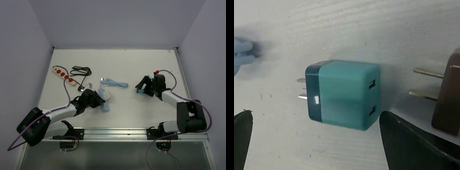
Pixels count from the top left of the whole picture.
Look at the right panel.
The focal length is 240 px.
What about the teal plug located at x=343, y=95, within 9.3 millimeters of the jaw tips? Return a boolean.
false
